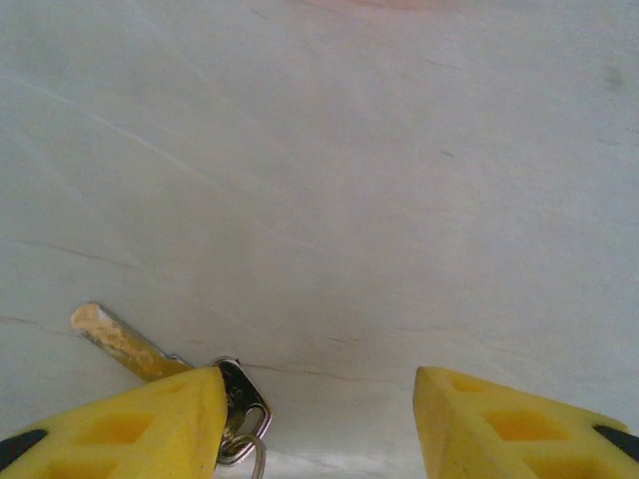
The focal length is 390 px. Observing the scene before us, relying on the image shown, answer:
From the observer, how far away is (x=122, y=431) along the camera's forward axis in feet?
0.24

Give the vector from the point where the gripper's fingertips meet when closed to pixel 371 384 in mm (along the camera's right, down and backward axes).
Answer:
(15, 5, -15)

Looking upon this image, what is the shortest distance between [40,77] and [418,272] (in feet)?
0.34

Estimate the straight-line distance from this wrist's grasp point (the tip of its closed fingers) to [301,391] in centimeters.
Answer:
1.1

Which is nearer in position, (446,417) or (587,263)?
(446,417)

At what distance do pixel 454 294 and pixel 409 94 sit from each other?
0.193 feet

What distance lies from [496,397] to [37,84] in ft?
0.37

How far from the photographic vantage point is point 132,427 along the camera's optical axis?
71mm

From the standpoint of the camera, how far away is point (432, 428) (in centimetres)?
8.0

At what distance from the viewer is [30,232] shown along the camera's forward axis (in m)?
0.08

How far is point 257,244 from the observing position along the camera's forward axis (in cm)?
9.7

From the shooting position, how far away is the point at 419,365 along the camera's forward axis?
0.369 ft

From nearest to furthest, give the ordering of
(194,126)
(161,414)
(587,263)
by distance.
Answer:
(161,414), (194,126), (587,263)

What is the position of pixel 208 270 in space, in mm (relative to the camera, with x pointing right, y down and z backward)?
(-25, 7, -94)

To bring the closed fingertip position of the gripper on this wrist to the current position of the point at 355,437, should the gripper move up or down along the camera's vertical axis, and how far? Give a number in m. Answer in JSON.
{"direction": "down", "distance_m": 0.019}

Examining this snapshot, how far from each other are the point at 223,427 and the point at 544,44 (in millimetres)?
144

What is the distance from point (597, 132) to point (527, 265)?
0.171 ft

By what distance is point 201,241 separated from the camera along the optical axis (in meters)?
0.09

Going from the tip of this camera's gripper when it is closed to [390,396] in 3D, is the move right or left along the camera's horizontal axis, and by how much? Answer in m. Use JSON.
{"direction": "right", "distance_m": 0.021}

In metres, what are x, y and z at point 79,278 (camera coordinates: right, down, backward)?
(-0.052, 0.008, -0.086)

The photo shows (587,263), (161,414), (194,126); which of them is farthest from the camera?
(587,263)

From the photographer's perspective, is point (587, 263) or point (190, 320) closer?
point (190, 320)

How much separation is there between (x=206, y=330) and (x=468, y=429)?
0.199ft

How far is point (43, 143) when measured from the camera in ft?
0.27

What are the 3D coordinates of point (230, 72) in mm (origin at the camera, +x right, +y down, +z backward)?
(-20, -40, -94)

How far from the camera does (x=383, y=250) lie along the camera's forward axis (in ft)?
0.35
